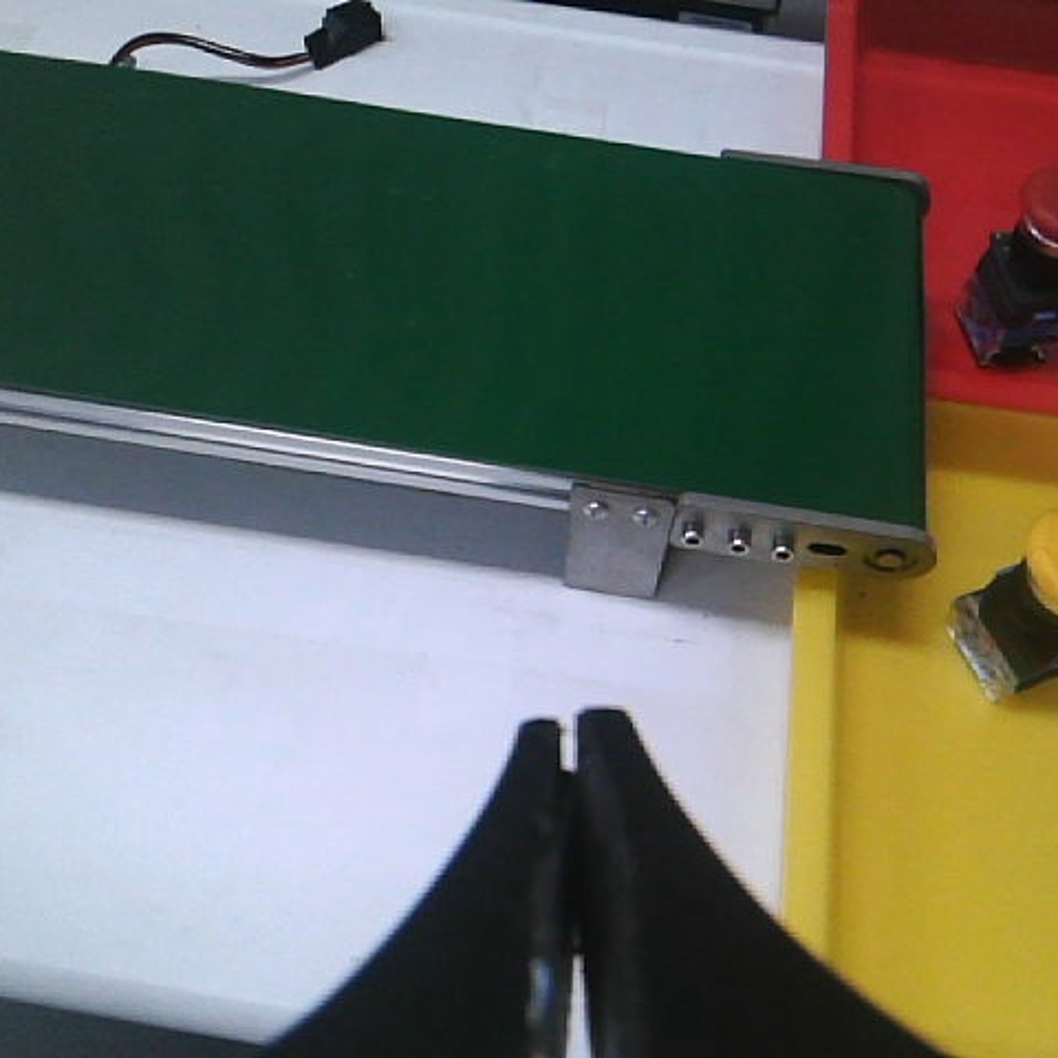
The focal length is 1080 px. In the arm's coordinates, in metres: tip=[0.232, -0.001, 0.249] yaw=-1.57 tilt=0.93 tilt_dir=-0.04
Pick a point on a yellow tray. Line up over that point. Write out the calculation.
Yellow tray: at (1041, 871)
Spot straight below the gripper: (554, 1056)
Error right in the image ≈ 0.156 m
Error up in the image ≈ 0.052 m
Image right, in the arm's axes = (cos(yaw), sin(yaw)) = (cos(-1.57), sin(-1.57)) = (0.001, -1.000)
Image up, in the arm's axes = (-sin(yaw), cos(yaw)) = (1.000, 0.001)
Move = error right * image right + error up * image up = 0.156 * (0.001, -1.000) + 0.052 * (1.000, 0.001) = (0.052, -0.156) m
Goal = tip + move = (0.232, -0.001) + (0.052, -0.156) = (0.284, -0.157) m
Length of the move = sqrt(0.052^2 + (-0.156)^2) = 0.164 m
Lined up before moving (within 0.02 m)? 0.164 >= 0.02, so no
